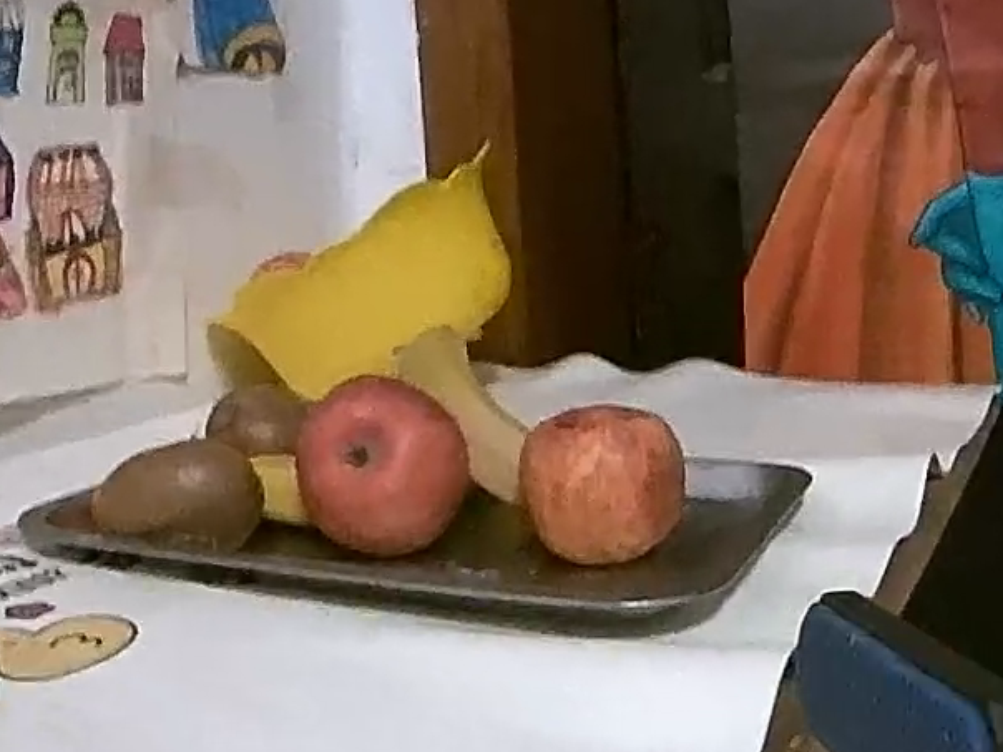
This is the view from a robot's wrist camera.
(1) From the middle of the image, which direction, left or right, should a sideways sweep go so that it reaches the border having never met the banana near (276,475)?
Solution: right
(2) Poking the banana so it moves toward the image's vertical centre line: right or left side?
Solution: left
